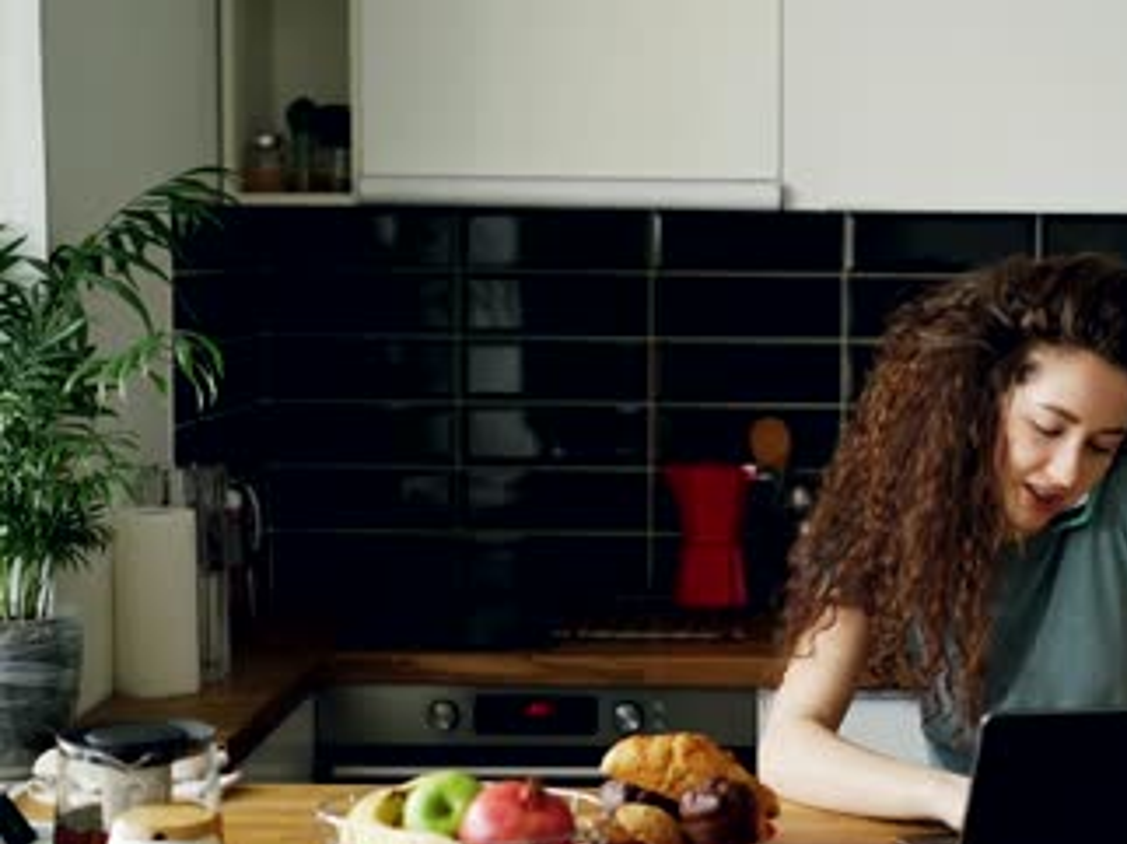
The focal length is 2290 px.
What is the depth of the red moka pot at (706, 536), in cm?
400.0
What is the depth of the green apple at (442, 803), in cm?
192.4
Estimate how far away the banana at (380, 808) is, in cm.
195.9
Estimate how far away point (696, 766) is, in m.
2.162
